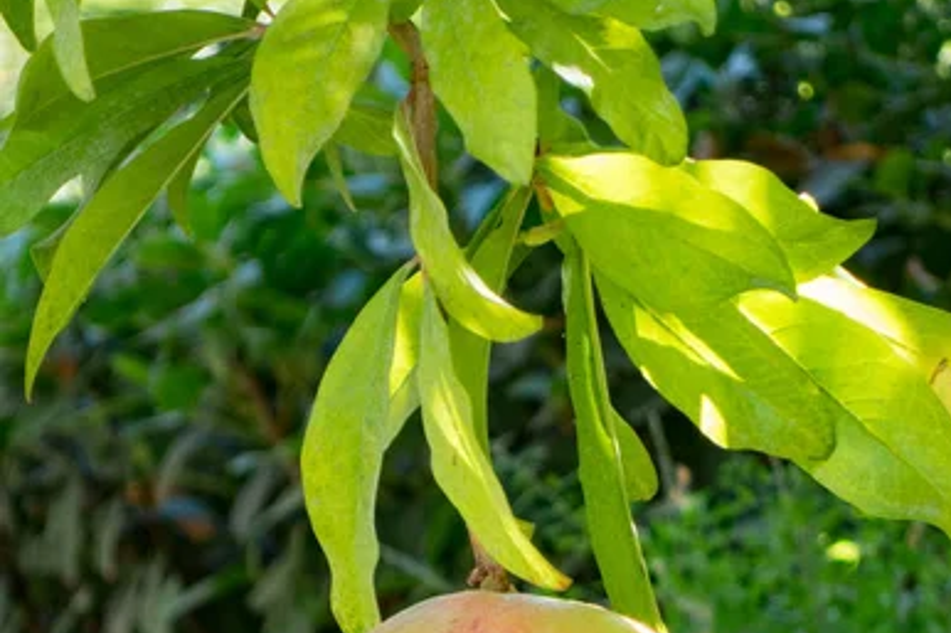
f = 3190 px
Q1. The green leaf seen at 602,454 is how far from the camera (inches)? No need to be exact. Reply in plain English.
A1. From the lens, the green leaf seen at 602,454 is about 24 inches away.

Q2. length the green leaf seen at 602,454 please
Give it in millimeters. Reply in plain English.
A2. The object referred to as the green leaf seen at 602,454 is roughly 72 millimeters long.

